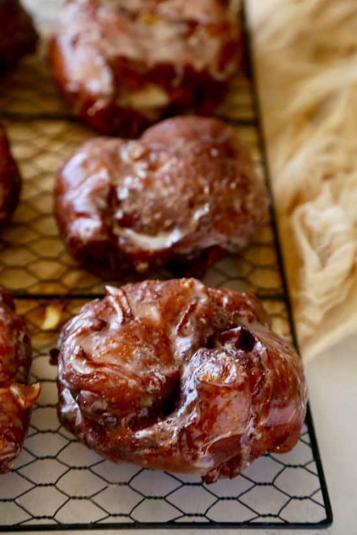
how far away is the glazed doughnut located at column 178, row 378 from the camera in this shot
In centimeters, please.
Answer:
Roughly 39.6 centimeters.
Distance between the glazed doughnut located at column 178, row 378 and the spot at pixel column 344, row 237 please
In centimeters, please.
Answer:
Roughly 14.1 centimeters.
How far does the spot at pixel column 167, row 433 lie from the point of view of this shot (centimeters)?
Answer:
Roughly 38.5 centimeters.
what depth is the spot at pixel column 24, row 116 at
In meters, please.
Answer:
Roughly 0.568 meters.
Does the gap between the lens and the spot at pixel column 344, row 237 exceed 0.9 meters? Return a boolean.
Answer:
False
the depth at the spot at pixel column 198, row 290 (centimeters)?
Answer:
Roughly 42.0 centimeters.
